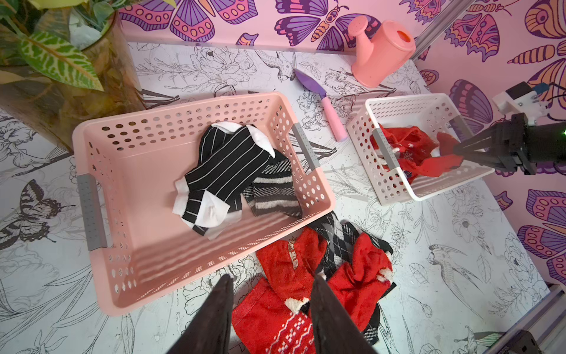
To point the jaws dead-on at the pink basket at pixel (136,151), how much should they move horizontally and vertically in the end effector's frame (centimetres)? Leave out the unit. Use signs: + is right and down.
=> -21.6, 2.5
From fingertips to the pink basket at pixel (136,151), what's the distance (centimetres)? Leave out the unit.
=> 31.9
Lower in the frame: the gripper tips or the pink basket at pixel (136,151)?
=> The gripper tips
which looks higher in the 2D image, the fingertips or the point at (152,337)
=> The fingertips
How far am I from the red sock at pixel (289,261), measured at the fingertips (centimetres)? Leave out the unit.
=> 19.5
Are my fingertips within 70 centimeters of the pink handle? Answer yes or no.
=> Yes
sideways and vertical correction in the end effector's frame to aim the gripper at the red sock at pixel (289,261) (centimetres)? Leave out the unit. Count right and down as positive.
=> 2.3, 14.0
